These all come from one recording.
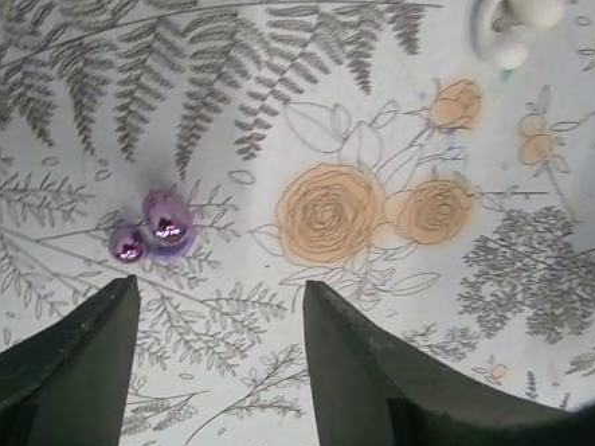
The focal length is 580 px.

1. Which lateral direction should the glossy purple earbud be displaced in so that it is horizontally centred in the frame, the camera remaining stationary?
right
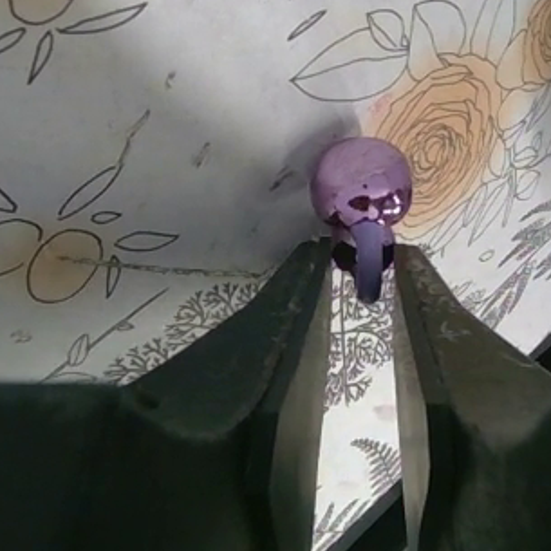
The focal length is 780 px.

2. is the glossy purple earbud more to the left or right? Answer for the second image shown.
right
